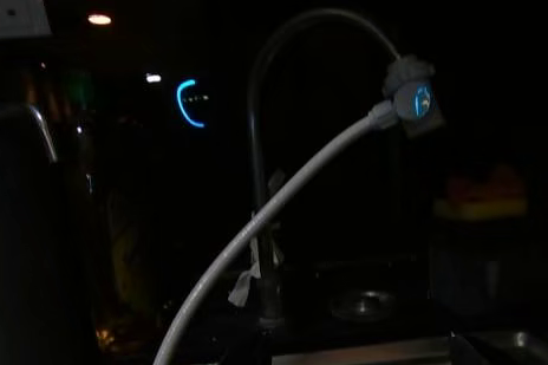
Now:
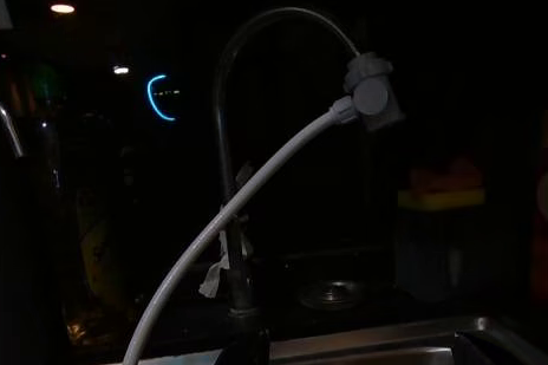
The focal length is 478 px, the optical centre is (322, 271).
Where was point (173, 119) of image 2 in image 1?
[202, 125]
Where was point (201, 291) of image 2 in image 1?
[230, 299]
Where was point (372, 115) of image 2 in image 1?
[413, 120]
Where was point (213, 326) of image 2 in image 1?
[241, 335]
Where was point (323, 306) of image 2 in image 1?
[353, 317]
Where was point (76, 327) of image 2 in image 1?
[104, 333]
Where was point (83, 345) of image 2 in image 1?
[111, 351]
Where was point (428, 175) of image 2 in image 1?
[466, 183]
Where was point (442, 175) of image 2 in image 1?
[481, 183]
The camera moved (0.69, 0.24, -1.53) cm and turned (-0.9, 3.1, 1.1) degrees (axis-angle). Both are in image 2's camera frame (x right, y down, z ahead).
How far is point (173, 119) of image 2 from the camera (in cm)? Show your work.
Match in image 1: (202, 125)
Lens distortion: small
With the camera's turn undone = (202, 125) rotated by (0.9, -3.1, -1.1) degrees = (170, 117)
Parallax in x = 170 - 173 = -3 px, too small to triangulate
Estimated depth ~ 51.2 cm
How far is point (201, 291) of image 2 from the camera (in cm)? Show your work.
Match in image 1: (230, 299)
Lens distortion: small
With the camera's turn undone = (230, 299) rotated by (0.9, -3.1, -1.1) degrees = (203, 294)
Parallax in y = 294 - 291 = 3 px, too small to triangulate
Estimated depth ~ 50.4 cm
